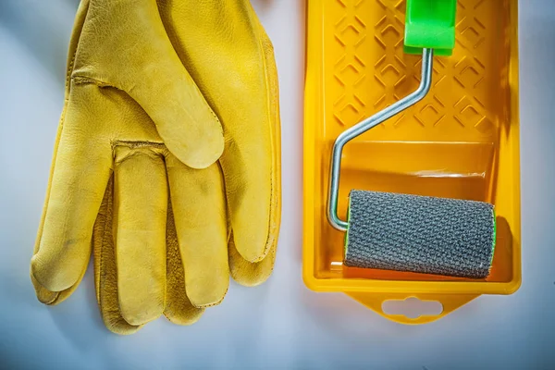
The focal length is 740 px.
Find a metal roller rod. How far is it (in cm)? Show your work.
Location: (364, 129)
Opposite edges: (327, 217), (433, 53)
Apparent span = sqrt((433 - 327)^2 + (217 - 53)^2) = 195 px
Actual span ≈ 12.9 cm
Distance from the camera = focal length * actual span / apparent span = 740 * 12.9 / 195 = 49.0 cm
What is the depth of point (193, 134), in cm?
47.5
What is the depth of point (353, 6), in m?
0.515
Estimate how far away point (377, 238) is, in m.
0.486
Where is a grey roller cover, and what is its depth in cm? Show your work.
Location: (420, 233)
Opposite edges: (350, 228), (494, 242)
Apparent span = sqrt((494 - 350)^2 + (242 - 228)^2) = 145 px
Actual span ≈ 9.5 cm
Distance from the camera = focal length * actual span / apparent span = 740 * 9.5 / 145 = 48.5 cm
